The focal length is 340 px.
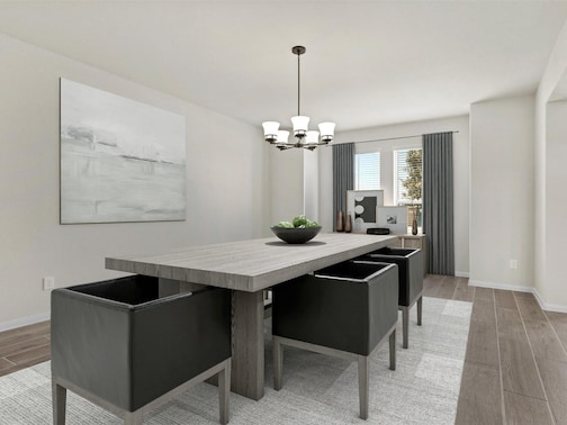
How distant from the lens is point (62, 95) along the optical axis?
3.29 meters

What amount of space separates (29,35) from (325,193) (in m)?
4.54

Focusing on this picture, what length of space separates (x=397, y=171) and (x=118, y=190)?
420 cm

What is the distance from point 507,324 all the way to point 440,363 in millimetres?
1216

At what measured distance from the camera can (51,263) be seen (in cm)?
324

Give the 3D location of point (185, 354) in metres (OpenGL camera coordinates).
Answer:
(-0.40, -0.57, -1.41)

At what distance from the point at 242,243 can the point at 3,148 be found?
212 centimetres

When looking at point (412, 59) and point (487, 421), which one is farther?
point (412, 59)

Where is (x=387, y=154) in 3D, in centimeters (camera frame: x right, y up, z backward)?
(176, 98, -576)

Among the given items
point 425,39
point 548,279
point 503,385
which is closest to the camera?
point 503,385

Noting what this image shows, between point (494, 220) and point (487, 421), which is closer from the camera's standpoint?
point (487, 421)

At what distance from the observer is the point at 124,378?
1233 millimetres

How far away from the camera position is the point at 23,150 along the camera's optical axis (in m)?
3.05

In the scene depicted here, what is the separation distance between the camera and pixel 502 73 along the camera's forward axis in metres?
3.51

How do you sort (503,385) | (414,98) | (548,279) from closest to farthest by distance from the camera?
(503,385) → (548,279) → (414,98)

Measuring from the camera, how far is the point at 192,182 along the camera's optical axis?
4646 millimetres

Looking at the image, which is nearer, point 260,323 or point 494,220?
point 260,323

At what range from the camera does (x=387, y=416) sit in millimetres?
1647

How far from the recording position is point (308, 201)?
603 centimetres

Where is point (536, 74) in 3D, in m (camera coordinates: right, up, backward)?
(2.66, 1.45, -3.52)

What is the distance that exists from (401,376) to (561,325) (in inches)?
76.4

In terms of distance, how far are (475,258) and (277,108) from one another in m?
3.34

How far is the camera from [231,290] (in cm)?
173
